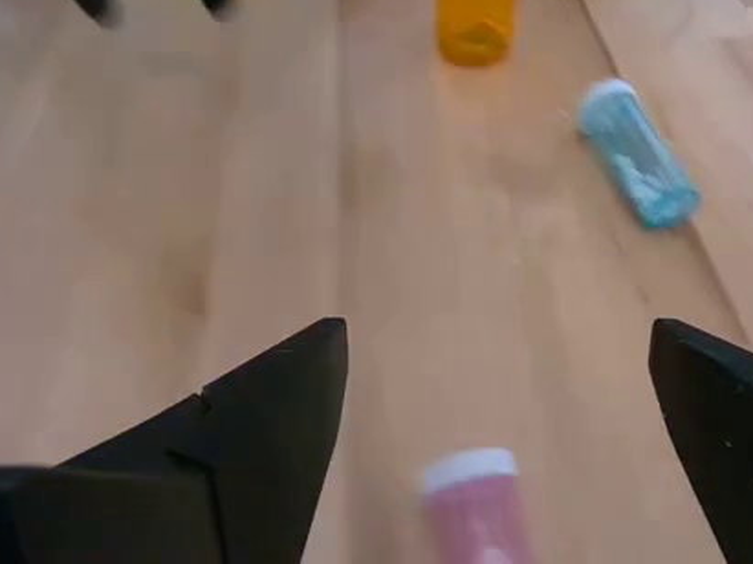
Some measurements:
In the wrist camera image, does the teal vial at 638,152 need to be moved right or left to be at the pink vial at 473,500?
left
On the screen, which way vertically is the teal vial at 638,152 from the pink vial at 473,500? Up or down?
up
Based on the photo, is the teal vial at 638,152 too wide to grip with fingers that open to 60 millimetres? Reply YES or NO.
NO
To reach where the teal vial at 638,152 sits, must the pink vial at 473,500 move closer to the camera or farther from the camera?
farther
